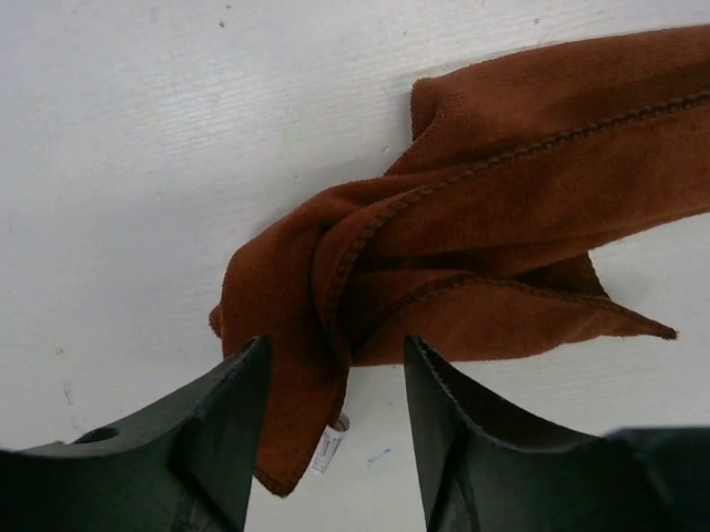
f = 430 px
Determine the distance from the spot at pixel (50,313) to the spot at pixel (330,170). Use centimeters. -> 14.5 cm.
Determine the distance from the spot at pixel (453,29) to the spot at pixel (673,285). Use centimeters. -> 14.8 cm.
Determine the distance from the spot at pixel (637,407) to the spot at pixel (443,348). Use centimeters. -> 11.4 cm.
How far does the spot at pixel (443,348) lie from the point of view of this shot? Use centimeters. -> 18.0 cm.
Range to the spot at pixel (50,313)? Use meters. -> 0.196 m.
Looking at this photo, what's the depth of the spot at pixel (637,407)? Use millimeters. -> 212 mm.
